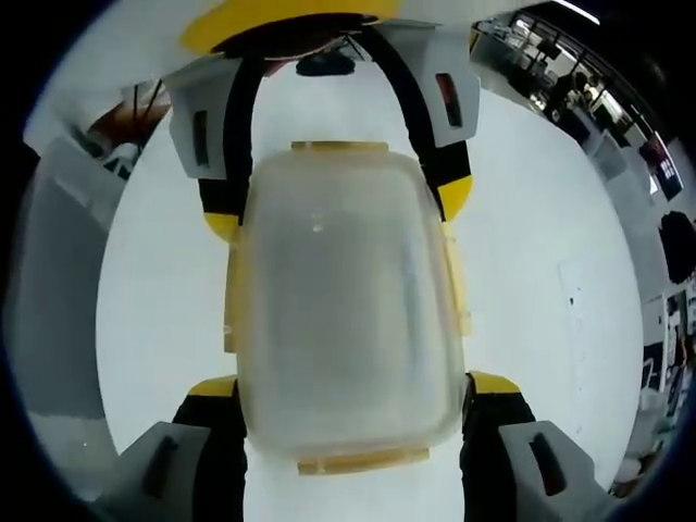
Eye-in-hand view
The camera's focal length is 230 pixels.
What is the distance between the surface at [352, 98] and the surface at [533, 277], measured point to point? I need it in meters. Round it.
0.33 meters
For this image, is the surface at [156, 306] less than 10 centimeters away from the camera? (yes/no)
No
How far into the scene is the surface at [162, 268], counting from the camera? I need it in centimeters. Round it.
16 centimeters
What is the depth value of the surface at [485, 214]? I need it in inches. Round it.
9 inches
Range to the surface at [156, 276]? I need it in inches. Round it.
6 inches
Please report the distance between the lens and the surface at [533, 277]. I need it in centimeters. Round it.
20 centimeters
